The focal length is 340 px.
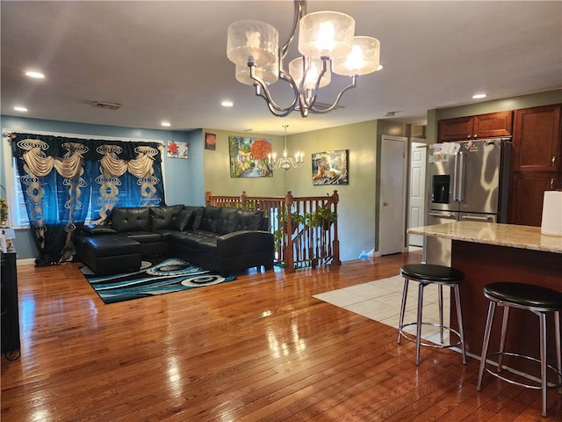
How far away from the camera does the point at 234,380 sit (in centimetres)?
220

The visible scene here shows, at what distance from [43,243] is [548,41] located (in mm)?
6806

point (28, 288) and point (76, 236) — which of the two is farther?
point (76, 236)

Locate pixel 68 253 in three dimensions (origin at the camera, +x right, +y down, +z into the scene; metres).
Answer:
(-3.55, 0.71, 5.68)

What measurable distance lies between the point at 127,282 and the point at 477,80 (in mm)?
4688

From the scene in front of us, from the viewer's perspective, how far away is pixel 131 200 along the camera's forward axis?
21.1 ft

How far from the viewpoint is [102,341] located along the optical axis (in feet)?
9.04

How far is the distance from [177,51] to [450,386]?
122 inches

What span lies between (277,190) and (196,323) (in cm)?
501

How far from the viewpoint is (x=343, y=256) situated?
660 centimetres

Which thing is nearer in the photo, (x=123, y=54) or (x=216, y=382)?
(x=216, y=382)

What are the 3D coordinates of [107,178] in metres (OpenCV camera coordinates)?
(-3.13, -0.58, 6.14)

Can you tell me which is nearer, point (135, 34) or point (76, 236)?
point (135, 34)

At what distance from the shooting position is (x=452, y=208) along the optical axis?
4.64 meters

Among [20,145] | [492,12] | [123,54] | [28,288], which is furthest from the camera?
[20,145]

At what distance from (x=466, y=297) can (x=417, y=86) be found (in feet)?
7.92

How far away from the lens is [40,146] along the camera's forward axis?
5.46 meters

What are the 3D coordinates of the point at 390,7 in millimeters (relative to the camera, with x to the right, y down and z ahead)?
(671, -1248, 2090)

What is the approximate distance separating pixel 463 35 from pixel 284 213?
10.3 feet

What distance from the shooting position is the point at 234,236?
463 centimetres

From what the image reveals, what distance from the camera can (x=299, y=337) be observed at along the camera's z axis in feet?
9.20

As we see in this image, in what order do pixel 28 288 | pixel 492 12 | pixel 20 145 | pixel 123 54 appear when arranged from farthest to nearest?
1. pixel 20 145
2. pixel 28 288
3. pixel 123 54
4. pixel 492 12

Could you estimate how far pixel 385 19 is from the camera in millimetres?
2250
